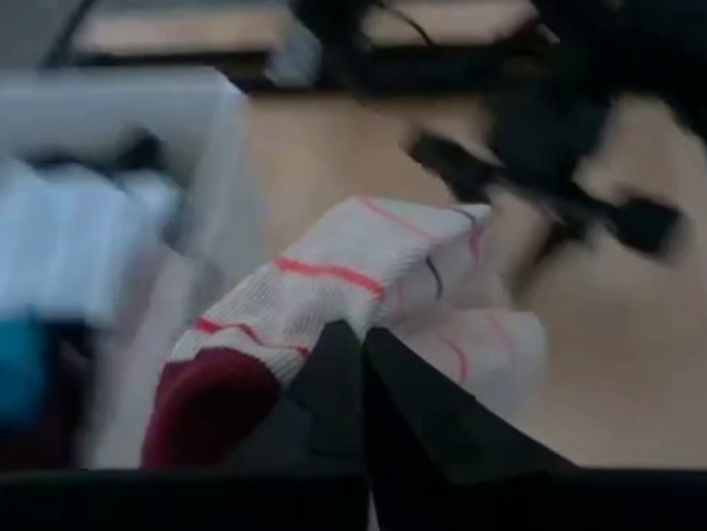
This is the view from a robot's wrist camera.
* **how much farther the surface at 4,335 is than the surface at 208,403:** 15.6 cm
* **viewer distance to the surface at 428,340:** 13.4 cm
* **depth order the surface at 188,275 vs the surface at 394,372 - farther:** the surface at 188,275
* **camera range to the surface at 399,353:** 9.3 cm
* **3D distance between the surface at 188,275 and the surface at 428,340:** 17.2 cm
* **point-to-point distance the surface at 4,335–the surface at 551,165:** 32.5 cm
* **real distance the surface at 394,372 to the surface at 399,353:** 0.8 cm
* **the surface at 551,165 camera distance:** 36.3 cm
